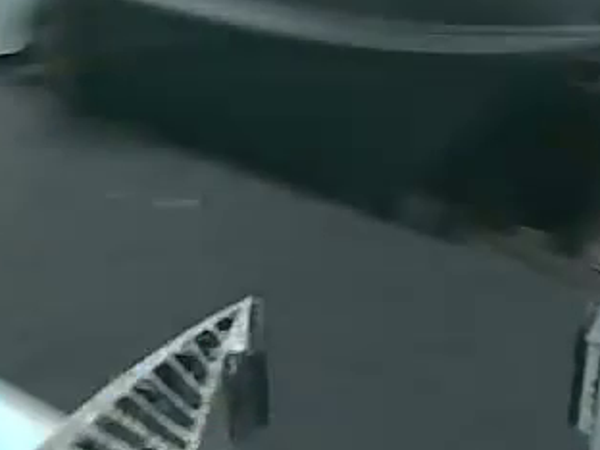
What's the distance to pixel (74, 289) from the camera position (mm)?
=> 439 millimeters.
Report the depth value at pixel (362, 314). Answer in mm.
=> 449 millimeters.
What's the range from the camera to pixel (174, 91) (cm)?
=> 62.7 centimeters.
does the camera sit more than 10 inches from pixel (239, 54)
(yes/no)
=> Yes.
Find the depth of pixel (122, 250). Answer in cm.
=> 46.4 centimeters.
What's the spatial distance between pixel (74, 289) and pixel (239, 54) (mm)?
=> 230 millimeters.
